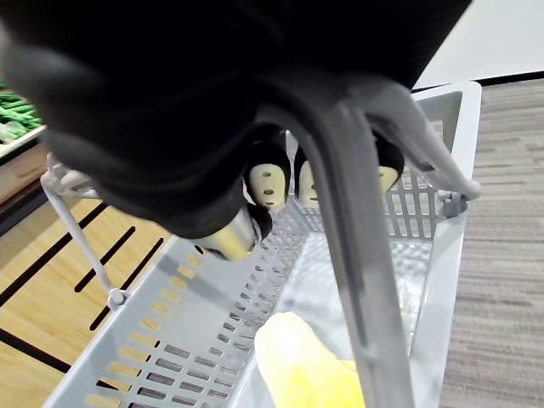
Q1. If you measured from the camera, would pixel x=512, y=322 or pixel x=379, y=135 be closer? Answer in a sentence.
A1. In the depth comparison of pixel x=512, y=322 and pixel x=379, y=135, the closer one is pixel x=379, y=135.

Q2. How far does the camera sit from the grey handle at x=357, y=213? Answer in a sentence.
A2. The image puts the grey handle at x=357, y=213 at a depth of 5.6 cm.

Q3. Say which is nearer to the lens: pixel x=519, y=134 or pixel x=71, y=297. Answer in a sentence.
A3. Comparing how far pixel x=519, y=134 and pixel x=71, y=297 are from the camera, the nearer is pixel x=71, y=297.

